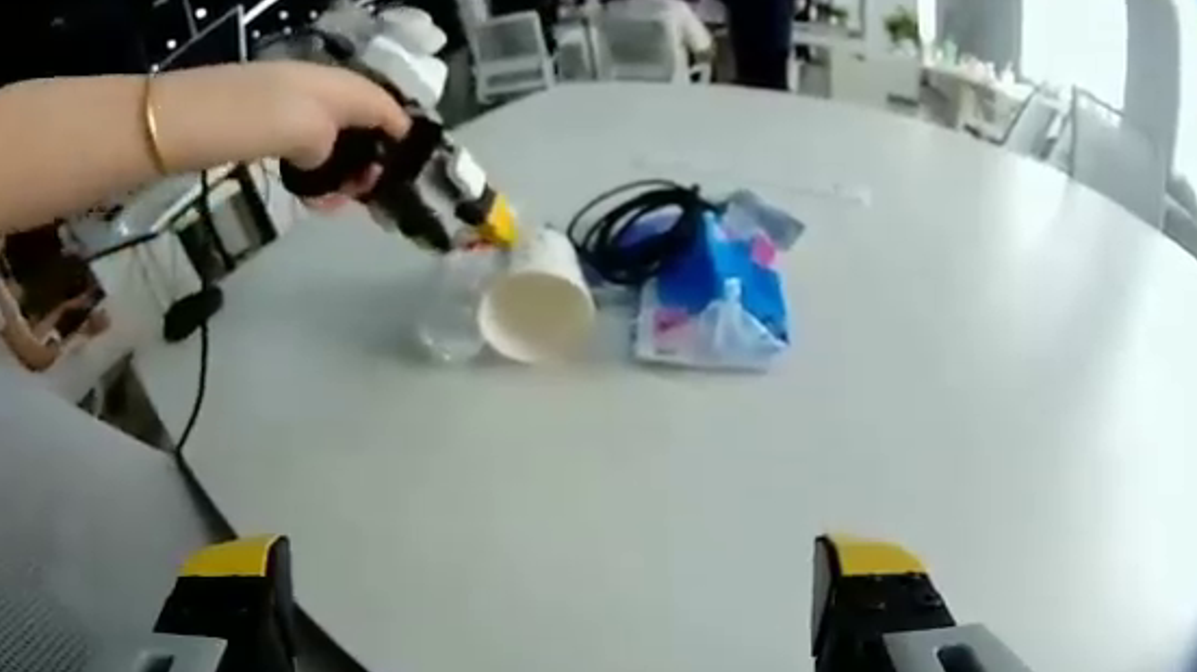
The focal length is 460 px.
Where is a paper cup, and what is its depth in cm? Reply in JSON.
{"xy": [536, 306], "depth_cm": 28.3}
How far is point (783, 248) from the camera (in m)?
0.354
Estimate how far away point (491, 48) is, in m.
2.354
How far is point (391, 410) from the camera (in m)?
0.292
